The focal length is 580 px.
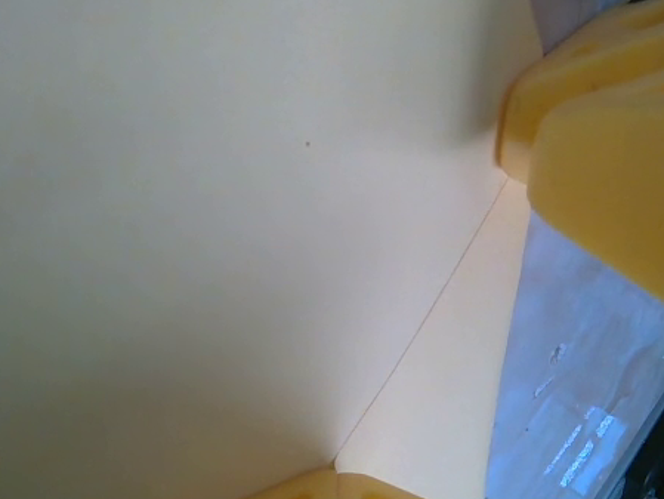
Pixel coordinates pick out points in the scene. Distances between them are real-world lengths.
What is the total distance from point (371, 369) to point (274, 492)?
0.078 feet

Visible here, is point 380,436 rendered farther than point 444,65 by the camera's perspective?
Yes

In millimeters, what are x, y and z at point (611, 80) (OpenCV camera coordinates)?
(39, -23, 81)

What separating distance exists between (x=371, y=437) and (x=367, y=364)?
16mm

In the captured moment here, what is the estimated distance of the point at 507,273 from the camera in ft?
0.38

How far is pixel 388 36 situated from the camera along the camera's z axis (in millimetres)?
71

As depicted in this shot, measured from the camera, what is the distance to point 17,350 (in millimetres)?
50

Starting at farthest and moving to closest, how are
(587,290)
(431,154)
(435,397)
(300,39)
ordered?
(587,290) → (435,397) → (431,154) → (300,39)

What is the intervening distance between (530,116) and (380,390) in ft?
0.16

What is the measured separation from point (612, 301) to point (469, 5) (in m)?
0.13

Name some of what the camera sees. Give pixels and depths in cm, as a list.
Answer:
- yellow paper [164, 225]: 5.7 cm

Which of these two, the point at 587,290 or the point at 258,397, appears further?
the point at 587,290

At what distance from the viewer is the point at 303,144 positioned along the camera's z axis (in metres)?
0.07

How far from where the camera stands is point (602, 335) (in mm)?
182

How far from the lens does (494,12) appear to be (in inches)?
3.32

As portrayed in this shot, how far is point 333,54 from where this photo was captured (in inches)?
2.57

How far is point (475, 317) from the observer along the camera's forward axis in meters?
0.11

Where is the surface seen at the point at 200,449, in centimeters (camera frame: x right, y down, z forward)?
(-1.6, 2.4, 6.9)
